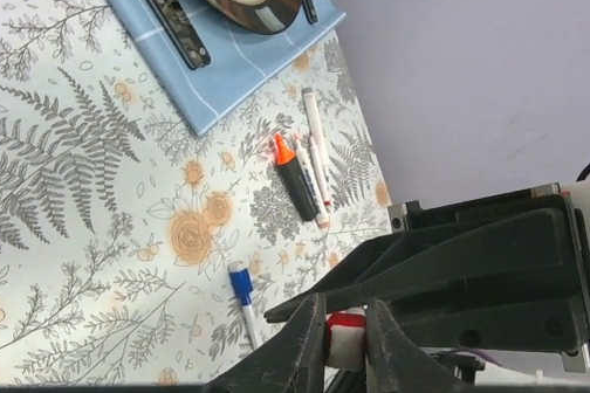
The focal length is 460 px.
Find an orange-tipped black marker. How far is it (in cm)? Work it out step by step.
Pixel: (288, 164)
Edge pixels: (275, 136), (311, 220)
Apparent size = √((311 − 275)² + (220 − 136)²) = 91 px
Real size ≈ 9.2 cm
Distance from the camera = focal length × real size / apparent size = 460 × 9.2 / 91 = 46.5 cm
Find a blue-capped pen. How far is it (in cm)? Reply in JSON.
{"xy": [241, 281], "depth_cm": 40.2}
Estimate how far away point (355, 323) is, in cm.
12.9
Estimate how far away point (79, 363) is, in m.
0.29
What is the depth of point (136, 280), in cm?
33.1
